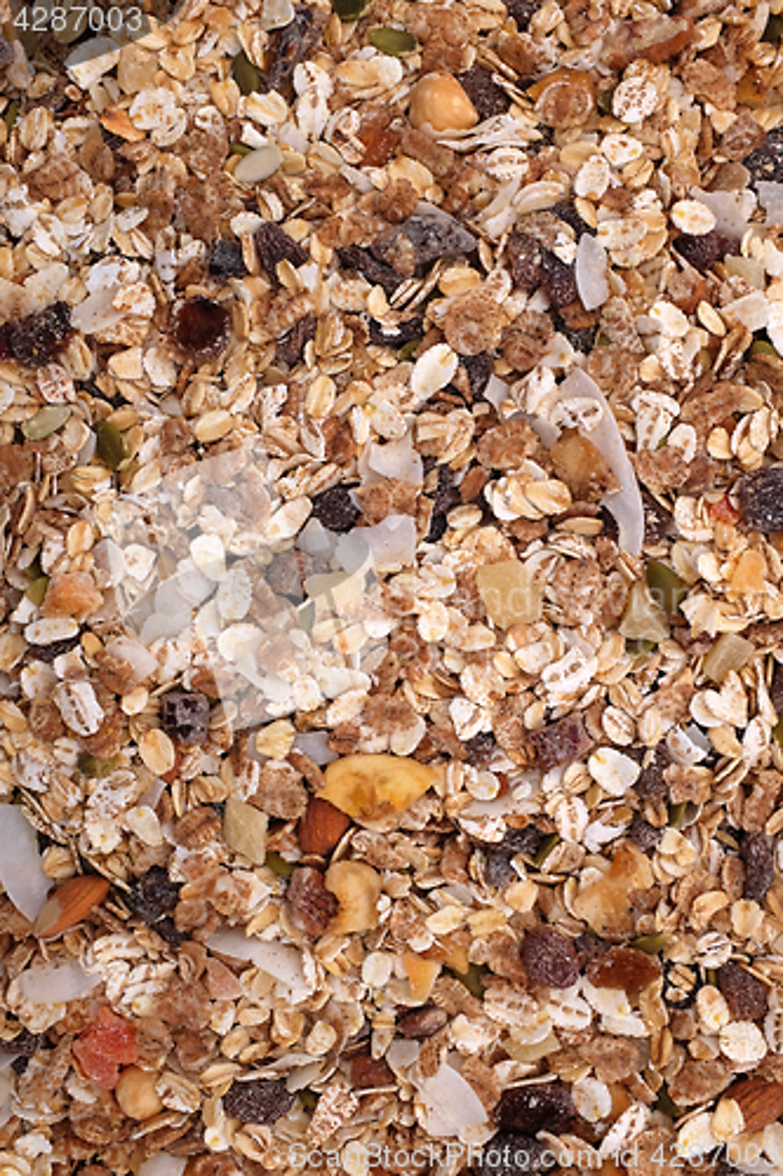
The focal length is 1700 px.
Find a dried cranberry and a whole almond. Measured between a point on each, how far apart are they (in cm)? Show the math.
Dried cranberry: pixel (257, 1101), depth ≈ 35.8 cm
Whole almond: pixel (69, 906), depth ≈ 35.6 cm
Gap across the image ≈ 5.7 cm
Depth gap = 35.8 - 35.6 = 0.2 cm
Straight-line distance = √(gap across the image² + depth gap²) = √(5.7² + 0.2²) = 5.7 cm
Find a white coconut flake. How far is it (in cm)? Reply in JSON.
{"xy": [617, 462], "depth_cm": 36.3}
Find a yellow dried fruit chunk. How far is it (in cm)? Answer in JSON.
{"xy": [375, 784], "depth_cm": 35.8}
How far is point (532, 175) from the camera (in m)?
0.368
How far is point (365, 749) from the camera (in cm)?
36.1
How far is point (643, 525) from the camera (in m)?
0.364
